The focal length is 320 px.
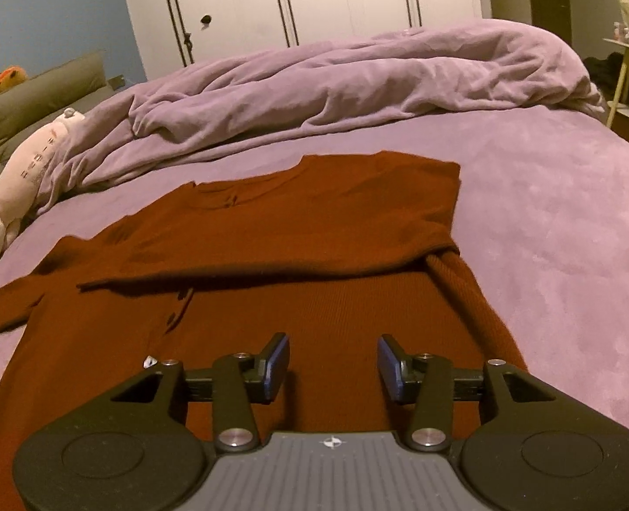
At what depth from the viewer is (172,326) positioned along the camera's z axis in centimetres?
23.3

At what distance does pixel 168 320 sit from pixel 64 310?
0.171 meters

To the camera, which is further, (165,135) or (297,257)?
(165,135)

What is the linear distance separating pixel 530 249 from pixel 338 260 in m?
0.156

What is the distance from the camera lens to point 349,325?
7.97 inches

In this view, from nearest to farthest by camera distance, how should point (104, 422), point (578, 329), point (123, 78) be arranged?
point (104, 422)
point (578, 329)
point (123, 78)

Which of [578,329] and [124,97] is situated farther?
[124,97]

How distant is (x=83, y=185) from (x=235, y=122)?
1.557 ft

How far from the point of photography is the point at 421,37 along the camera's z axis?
56.8cm

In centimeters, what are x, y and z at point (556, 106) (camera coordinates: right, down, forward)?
(48.2, -30.9, 47.3)

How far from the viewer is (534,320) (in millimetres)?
168

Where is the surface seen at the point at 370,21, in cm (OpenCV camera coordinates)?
(32.9, -149.3, 166.2)

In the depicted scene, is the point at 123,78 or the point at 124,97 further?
the point at 123,78

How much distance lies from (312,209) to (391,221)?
0.085 m

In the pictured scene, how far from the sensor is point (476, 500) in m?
0.036

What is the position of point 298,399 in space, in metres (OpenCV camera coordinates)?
(-0.009, 0.078, 0.165)

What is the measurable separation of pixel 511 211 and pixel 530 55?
1.613 ft

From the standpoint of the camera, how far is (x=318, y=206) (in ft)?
1.038

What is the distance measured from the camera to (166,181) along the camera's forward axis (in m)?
0.553

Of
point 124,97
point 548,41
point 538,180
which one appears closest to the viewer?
point 538,180

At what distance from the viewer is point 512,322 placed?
0.173 m

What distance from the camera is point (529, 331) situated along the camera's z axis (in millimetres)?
164

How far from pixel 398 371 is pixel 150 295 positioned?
250mm
